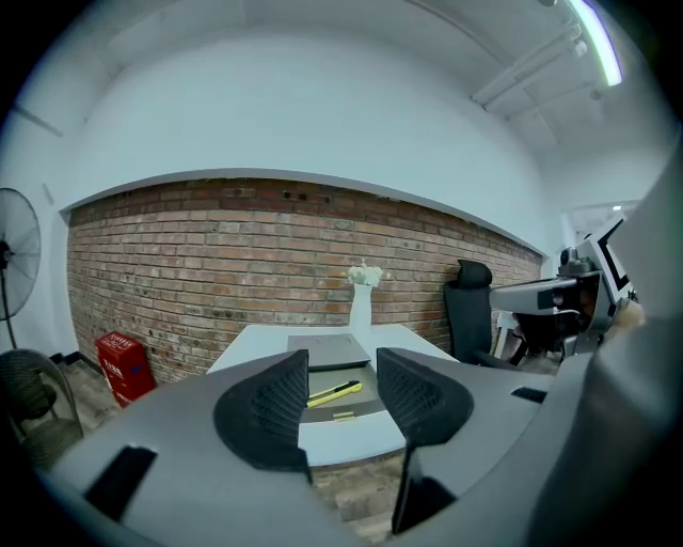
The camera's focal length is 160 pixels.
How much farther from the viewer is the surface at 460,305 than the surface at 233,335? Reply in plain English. The surface at 460,305 sits 13.0 cm further back.
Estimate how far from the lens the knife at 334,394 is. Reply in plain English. Its depth is about 30.8 cm.
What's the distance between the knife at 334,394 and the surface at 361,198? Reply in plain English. My estimate is 79.6 cm.
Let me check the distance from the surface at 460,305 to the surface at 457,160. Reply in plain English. Approximately 84.9 cm.
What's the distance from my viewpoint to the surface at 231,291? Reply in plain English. Close to 64.5 cm.
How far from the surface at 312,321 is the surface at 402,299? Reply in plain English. Roughly 49.0 cm in a straight line.
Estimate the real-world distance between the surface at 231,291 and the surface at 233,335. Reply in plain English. It's about 21.9 cm.
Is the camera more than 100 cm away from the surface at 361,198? No
